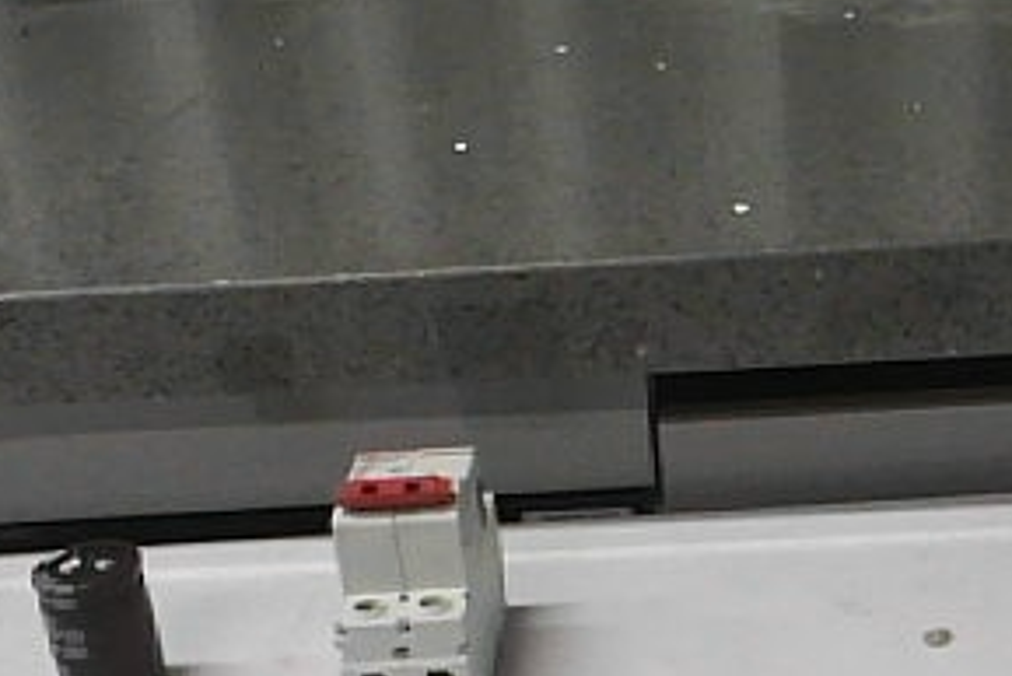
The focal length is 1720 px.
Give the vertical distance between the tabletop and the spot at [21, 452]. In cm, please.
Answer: approximately 4.1 cm
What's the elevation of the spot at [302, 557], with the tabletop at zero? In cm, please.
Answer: approximately 0.0 cm
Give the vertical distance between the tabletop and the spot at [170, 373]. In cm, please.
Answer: approximately 7.0 cm
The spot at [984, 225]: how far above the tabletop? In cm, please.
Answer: approximately 9.7 cm
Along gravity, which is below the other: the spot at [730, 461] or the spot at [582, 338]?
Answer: the spot at [730, 461]
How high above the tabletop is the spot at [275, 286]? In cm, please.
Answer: approximately 9.7 cm
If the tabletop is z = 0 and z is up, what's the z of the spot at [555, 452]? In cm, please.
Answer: approximately 2.4 cm
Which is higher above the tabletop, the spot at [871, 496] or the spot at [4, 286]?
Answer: the spot at [4, 286]
